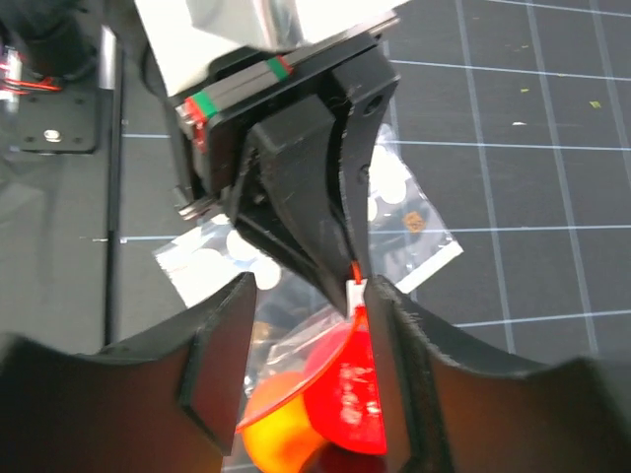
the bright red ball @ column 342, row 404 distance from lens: 218 millimetres.
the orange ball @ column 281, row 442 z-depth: 264 millimetres.
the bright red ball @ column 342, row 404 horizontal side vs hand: Right.
